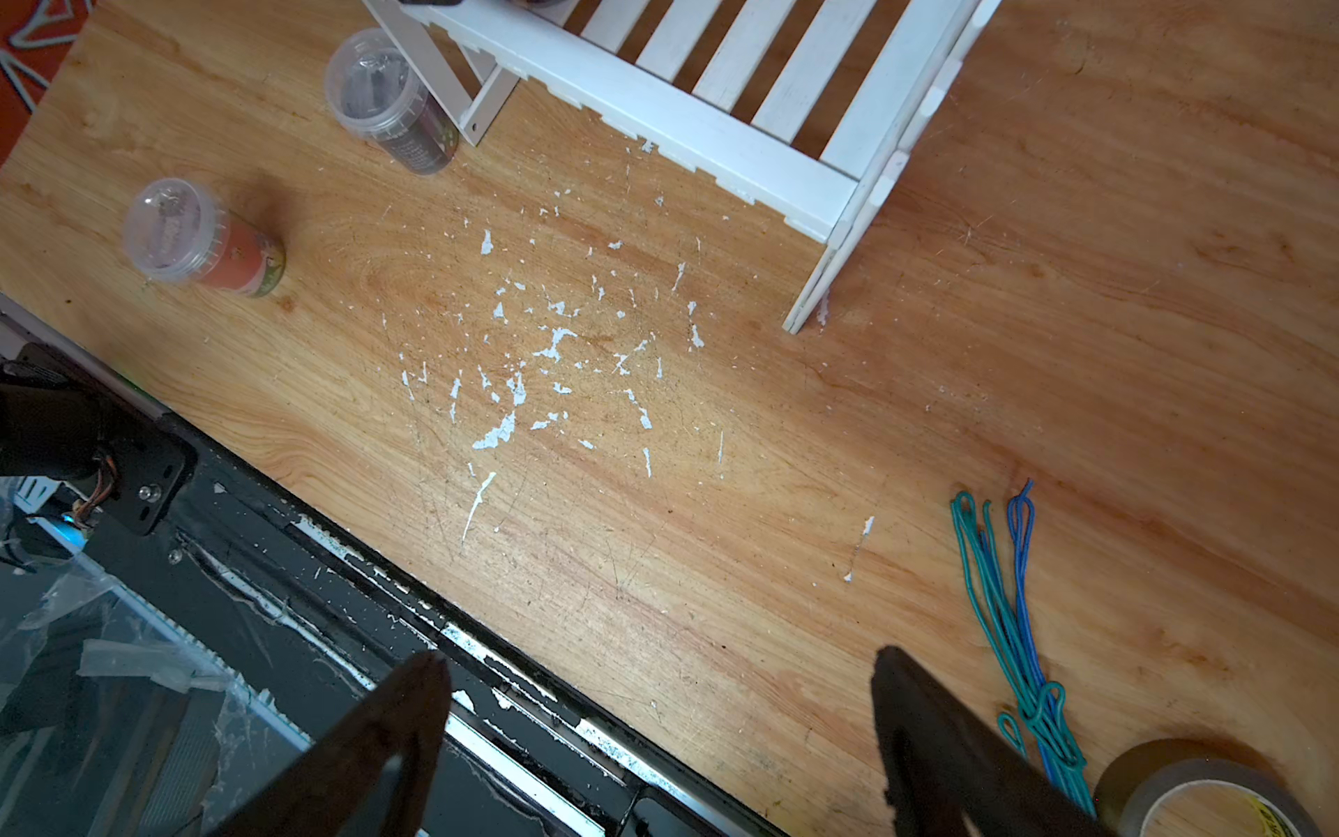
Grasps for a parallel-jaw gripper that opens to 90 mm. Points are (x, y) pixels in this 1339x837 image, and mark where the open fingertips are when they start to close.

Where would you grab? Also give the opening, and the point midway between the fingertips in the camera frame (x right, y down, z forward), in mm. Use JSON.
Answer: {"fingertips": [[185, 304], [238, 191]], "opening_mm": 88, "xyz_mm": [-334, -113, 353]}

